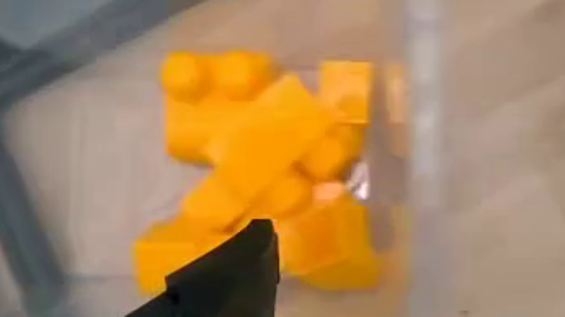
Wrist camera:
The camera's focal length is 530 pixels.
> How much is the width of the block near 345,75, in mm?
31 mm
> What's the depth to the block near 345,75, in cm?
31.5 cm
